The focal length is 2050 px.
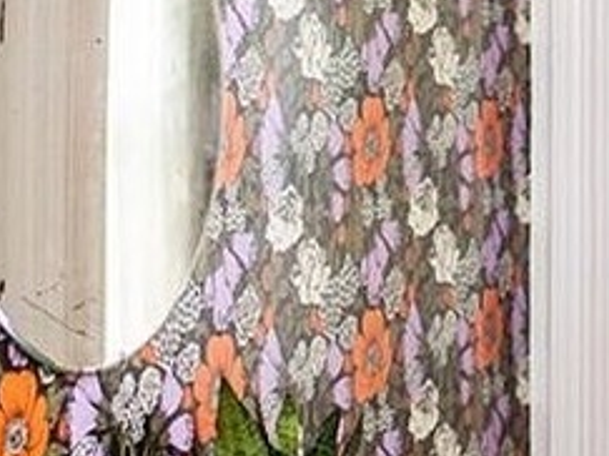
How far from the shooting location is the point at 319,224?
3.33 metres

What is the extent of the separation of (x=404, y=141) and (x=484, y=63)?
40cm

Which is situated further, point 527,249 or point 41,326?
point 527,249

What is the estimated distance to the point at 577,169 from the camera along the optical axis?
4084mm

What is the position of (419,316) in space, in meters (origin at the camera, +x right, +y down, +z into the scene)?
(0.21, 0.16, 3.70)

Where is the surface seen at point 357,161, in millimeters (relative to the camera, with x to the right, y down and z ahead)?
(89, -112, 3471)

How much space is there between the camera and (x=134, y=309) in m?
2.72

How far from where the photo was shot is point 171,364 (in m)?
2.84

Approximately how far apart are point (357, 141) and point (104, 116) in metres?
0.91

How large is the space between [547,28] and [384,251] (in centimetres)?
79

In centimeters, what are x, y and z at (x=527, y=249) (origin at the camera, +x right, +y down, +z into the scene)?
(45, 4, 414)

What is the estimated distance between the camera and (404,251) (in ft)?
11.9

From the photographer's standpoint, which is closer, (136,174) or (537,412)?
(136,174)

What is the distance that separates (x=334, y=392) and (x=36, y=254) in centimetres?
97

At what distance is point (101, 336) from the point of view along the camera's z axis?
265 cm

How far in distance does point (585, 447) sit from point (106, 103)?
1733 millimetres

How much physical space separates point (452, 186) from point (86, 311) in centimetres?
134

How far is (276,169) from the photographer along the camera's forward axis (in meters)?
3.19

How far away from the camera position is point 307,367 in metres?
3.28

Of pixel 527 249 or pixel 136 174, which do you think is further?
pixel 527 249

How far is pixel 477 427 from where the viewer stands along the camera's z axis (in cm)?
391
